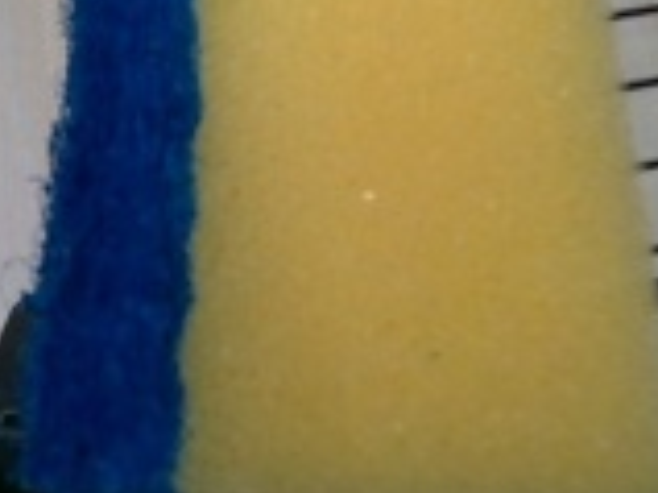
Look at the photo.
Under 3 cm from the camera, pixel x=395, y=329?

No

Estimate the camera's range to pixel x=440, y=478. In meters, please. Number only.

0.050

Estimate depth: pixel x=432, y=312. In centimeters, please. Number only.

5.2

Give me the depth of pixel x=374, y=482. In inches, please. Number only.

1.9

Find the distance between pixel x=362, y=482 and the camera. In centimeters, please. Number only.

4.9

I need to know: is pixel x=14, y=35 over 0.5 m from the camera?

No

